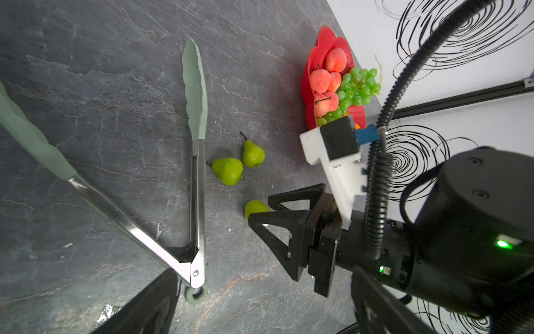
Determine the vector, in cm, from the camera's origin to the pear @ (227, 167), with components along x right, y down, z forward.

(-4.2, -0.1, 20.7)

